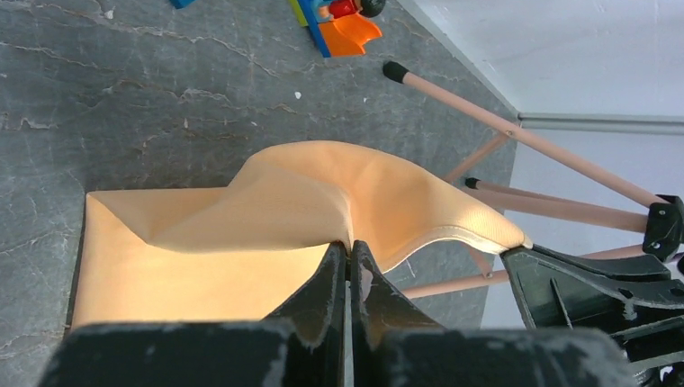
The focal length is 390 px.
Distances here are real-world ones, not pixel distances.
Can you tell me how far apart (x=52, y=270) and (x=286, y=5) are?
0.261m

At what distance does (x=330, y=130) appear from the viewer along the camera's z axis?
15.66 inches

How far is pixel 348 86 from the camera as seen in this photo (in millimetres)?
408

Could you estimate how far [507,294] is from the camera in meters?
0.843

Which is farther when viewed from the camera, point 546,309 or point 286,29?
point 286,29

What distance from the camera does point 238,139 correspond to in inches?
12.59

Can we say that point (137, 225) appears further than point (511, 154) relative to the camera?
No

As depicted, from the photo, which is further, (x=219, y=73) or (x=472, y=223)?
(x=219, y=73)

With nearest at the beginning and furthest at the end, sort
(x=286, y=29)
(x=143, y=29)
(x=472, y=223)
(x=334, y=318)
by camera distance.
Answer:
(x=334, y=318) < (x=472, y=223) < (x=143, y=29) < (x=286, y=29)

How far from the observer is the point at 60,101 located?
22.8cm

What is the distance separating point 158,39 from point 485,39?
0.453 meters

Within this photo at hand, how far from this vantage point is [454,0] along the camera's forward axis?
47.3 cm

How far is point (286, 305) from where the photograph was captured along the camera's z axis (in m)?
0.085

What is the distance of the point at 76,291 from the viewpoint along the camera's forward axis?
0.249 metres

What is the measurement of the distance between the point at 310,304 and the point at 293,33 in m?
0.310

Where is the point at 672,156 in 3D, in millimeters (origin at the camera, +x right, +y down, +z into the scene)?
(612, -69, 695)

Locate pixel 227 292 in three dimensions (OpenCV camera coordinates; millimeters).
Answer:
(-97, 84, 332)

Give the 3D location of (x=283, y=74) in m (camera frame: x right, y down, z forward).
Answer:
(-0.051, -0.104, 0.343)

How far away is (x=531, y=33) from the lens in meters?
0.517

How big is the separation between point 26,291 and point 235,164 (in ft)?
0.512

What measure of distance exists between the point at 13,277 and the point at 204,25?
20.0 cm

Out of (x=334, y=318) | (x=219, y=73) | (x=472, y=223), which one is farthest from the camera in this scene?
(x=219, y=73)

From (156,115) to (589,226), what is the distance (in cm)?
81.3
